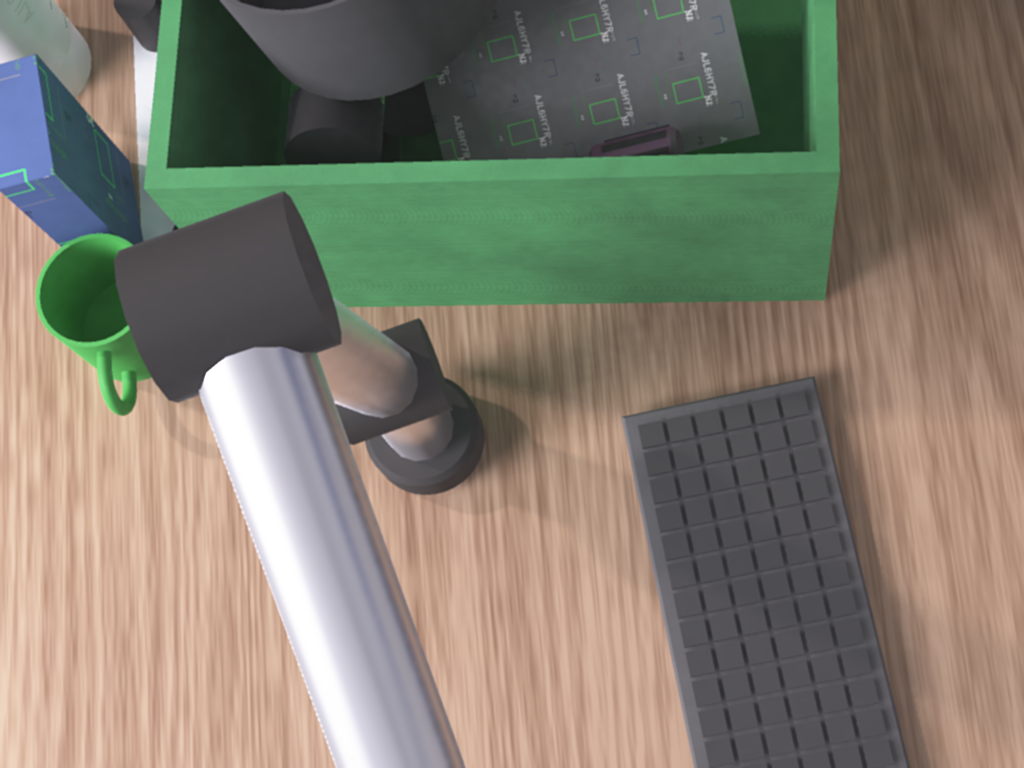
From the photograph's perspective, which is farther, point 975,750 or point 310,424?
point 975,750

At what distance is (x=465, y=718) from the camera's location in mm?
1116

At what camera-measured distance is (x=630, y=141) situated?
107.8 centimetres

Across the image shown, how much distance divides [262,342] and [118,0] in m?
0.72

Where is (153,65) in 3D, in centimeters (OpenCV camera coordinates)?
(-26.7, -23.7, 128.1)

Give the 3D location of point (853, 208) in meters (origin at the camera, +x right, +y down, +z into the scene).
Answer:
(0.233, -0.120, 1.177)

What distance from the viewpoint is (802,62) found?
120.4 cm

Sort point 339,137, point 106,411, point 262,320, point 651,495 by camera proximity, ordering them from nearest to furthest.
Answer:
1. point 262,320
2. point 339,137
3. point 651,495
4. point 106,411

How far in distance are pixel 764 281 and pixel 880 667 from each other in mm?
258

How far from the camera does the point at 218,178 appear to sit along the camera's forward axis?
3.289 ft

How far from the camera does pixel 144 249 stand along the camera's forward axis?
24.00 inches

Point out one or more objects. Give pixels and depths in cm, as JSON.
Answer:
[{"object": "cylinder", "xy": [141, 20], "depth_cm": 123.8}, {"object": "box", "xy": [61, 159], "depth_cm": 109.2}]

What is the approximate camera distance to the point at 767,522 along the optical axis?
110.8 cm

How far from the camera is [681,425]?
113.3cm

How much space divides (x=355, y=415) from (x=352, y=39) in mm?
217

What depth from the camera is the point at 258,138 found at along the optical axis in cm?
119.9

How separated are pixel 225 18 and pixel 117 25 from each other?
0.20 m

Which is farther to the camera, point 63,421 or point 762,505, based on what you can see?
point 63,421
